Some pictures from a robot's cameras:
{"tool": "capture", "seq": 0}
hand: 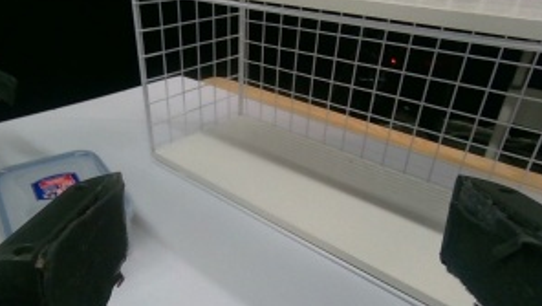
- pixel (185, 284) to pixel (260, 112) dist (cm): 32.9
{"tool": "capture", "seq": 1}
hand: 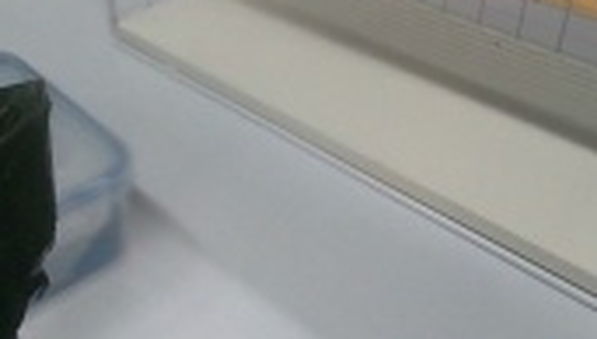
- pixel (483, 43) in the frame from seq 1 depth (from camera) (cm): 44.3
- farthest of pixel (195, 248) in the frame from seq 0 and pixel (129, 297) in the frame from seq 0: pixel (195, 248) in the frame from seq 0
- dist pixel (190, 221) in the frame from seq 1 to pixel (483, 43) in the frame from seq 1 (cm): 21.2
